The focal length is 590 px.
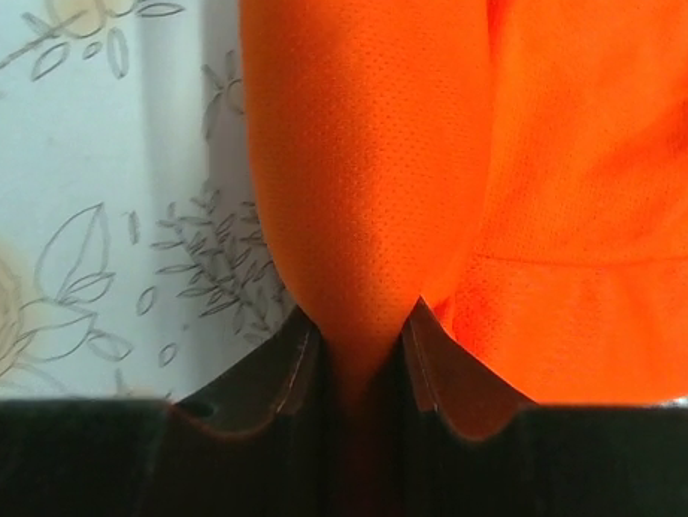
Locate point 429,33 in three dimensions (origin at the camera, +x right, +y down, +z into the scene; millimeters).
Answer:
(19, -49, 125)

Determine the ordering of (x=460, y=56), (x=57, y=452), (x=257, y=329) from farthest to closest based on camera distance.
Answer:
(x=257, y=329)
(x=460, y=56)
(x=57, y=452)

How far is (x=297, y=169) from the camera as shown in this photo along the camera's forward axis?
0.114 meters

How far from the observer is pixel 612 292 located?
0.604 ft

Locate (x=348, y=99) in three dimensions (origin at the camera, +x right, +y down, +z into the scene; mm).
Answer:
(1, -31, 112)

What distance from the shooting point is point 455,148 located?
12.9 cm

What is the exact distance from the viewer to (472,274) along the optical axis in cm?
16.9

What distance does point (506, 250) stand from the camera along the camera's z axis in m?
0.170

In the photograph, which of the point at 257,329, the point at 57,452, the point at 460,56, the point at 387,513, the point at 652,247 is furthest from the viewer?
the point at 652,247

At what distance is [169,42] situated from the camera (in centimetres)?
14.1

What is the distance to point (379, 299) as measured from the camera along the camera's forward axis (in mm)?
114

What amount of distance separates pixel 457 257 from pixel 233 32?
8.0 centimetres

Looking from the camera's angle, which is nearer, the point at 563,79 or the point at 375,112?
the point at 375,112

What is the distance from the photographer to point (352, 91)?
11.2 cm

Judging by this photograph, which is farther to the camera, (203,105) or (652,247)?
(652,247)

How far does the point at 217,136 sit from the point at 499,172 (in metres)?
0.078

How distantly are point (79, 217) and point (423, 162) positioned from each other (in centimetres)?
8.4

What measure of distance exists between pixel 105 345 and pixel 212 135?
59mm

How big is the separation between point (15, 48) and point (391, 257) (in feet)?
0.319

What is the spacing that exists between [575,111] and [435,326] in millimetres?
93

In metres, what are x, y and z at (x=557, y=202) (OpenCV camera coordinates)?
(0.063, -0.017, 0.171)

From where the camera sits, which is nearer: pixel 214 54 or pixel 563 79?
pixel 214 54

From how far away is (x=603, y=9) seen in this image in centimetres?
16.5
